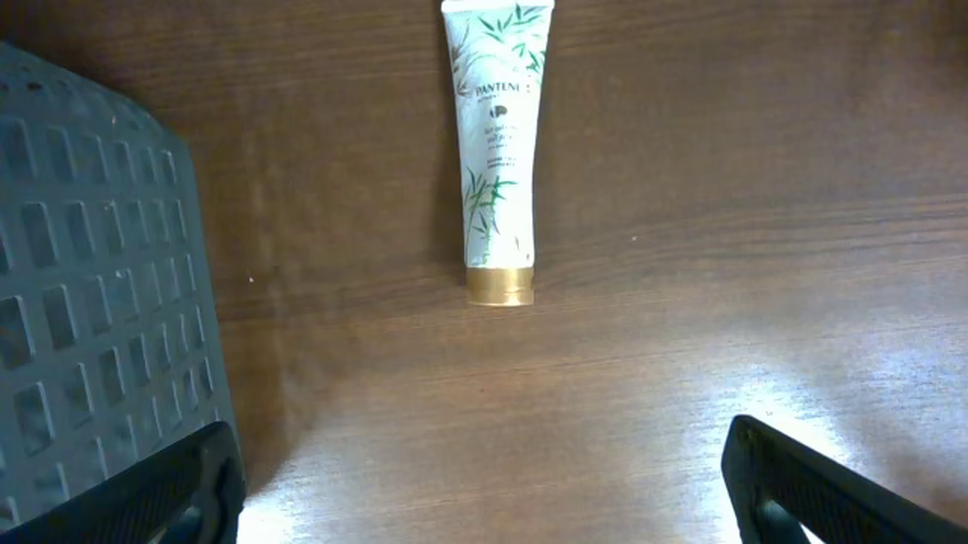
### In the photo, which way is toward the tube at pixel <499, 29> for the gripper, vertically speaking? Answer in JSON.
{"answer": "up"}

### In this photo, with respect to the grey slatted basket at pixel <112, 367>, does the tube at pixel <499, 29> appear left or right? Answer in JSON.
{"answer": "right"}

### Up or down in the image: which way must the grey slatted basket at pixel <112, 367> move to reach the tube at pixel <499, 29>? Answer in JSON.
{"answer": "up"}

